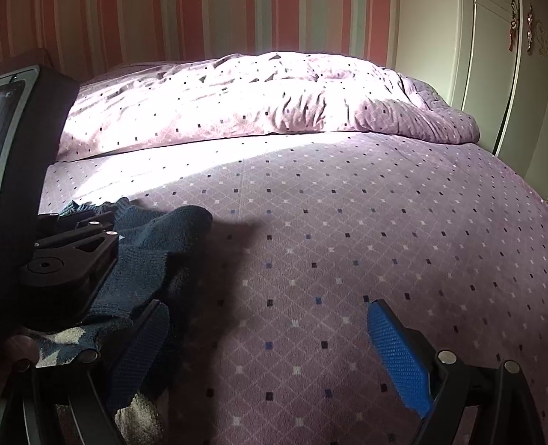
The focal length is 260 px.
point x=269, y=14 distance from viewpoint (centimetres):
111
point x=160, y=297 z distance from camera (centimetres):
23
more distant of point x=125, y=179 / point x=149, y=407:
point x=125, y=179
